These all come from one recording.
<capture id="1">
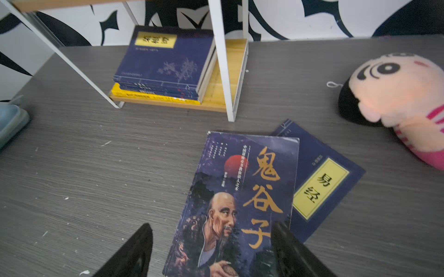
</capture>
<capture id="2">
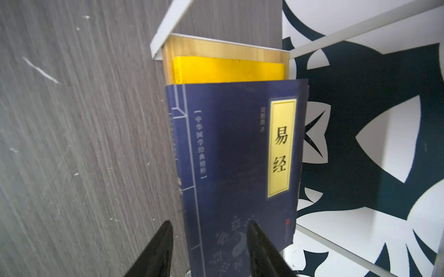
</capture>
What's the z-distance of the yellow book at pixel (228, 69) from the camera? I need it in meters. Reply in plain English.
From the lens, the yellow book at pixel (228, 69) is about 0.159 m away.
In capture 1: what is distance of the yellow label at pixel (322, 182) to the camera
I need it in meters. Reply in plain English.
The image puts the yellow label at pixel (322, 182) at a depth of 0.224 m.
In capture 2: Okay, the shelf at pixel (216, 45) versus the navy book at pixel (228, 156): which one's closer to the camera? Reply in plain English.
Comparing how far the shelf at pixel (216, 45) and the navy book at pixel (228, 156) are from the camera, the nearer is the navy book.
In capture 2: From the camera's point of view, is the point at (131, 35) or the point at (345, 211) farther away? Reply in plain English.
Of the point at (345, 211) and the point at (131, 35), the camera is farther from the point at (345, 211).
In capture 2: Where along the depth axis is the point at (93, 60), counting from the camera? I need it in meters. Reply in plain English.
The point at (93, 60) has a depth from the camera of 0.140 m.
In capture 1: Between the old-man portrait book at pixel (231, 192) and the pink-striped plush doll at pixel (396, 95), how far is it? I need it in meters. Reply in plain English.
The estimated distance from the old-man portrait book at pixel (231, 192) to the pink-striped plush doll at pixel (396, 95) is 0.249 m.
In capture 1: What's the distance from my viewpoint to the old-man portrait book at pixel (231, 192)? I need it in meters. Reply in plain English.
The depth of the old-man portrait book at pixel (231, 192) is 0.230 m.
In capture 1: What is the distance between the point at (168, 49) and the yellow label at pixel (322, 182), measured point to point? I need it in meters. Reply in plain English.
Straight-line distance, the point at (168, 49) to the yellow label at pixel (322, 182): 0.349 m.
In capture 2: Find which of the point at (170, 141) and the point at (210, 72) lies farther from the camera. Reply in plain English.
Of the point at (170, 141) and the point at (210, 72), the more distant from the viewpoint is the point at (170, 141).
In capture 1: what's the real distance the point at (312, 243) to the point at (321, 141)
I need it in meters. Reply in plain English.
Going straight from the point at (312, 243) to the point at (321, 141) covers 0.149 m.
